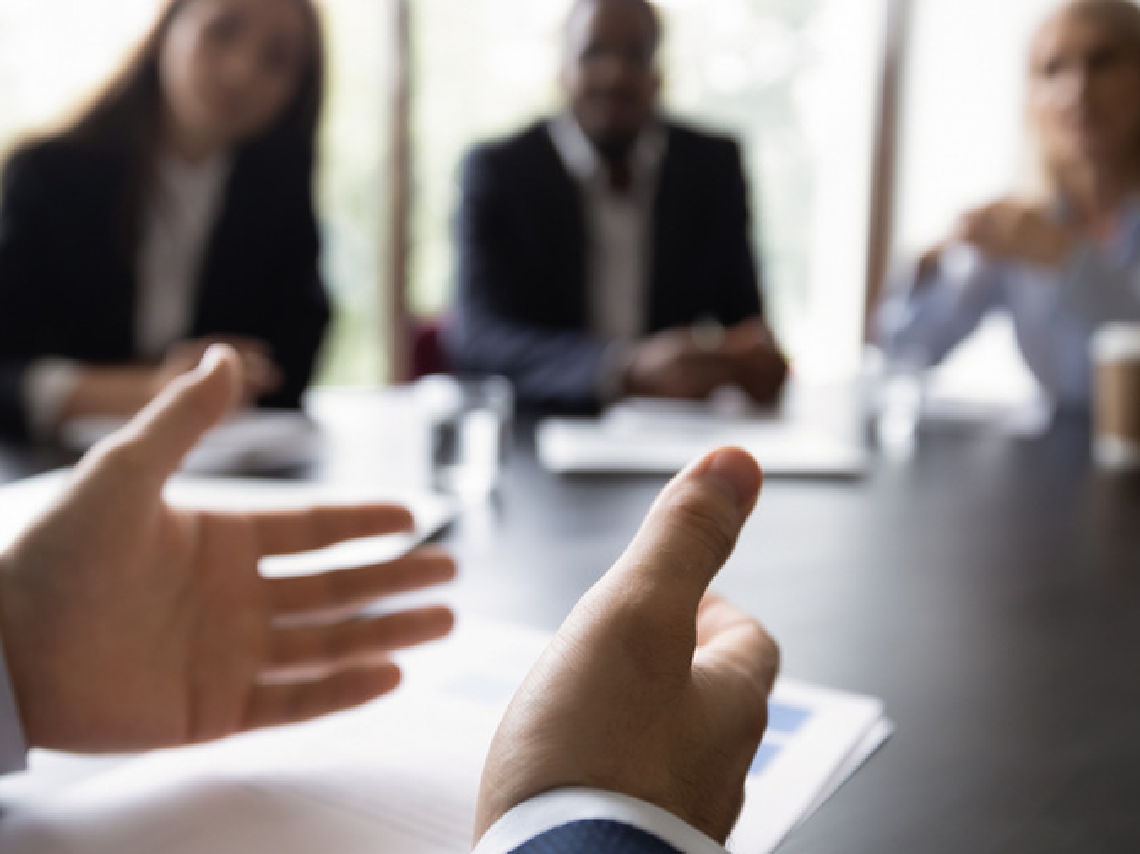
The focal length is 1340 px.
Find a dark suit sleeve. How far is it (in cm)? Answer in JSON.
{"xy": [9, 296], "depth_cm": 127.0}
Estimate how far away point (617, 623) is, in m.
0.416
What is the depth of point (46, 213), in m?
1.313
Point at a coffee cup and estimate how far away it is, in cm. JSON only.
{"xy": [1139, 392], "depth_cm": 100.4}
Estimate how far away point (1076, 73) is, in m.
1.502
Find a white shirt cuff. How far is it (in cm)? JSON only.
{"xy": [635, 819], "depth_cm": 38.4}
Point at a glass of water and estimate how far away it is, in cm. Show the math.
Position in the image: (466, 431)
Edges: (461, 375), (473, 498)
Apparent size = sqrt((473 - 461)^2 + (498 - 375)^2) = 124 px
Physical size ≈ 8.4 cm
Depth = focal length * physical size / apparent size = 1340 * 8.4 / 124 = 90.8 cm
